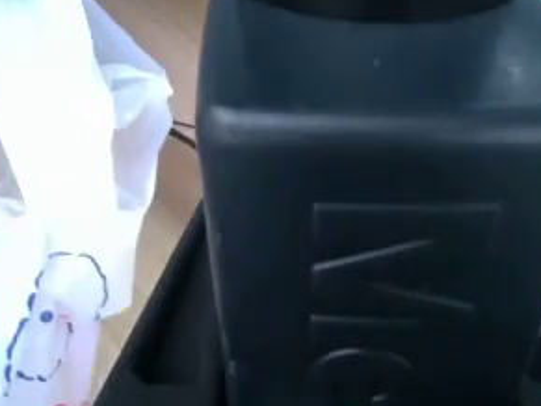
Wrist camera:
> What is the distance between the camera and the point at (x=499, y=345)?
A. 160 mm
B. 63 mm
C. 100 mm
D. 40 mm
B.
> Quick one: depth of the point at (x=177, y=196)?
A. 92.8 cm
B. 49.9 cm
B.
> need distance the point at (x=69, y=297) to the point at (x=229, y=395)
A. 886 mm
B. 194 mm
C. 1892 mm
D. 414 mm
B.
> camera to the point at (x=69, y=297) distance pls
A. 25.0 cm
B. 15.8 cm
A.
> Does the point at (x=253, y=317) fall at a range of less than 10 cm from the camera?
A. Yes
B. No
A.
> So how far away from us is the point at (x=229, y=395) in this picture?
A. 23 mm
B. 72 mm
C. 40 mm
B.
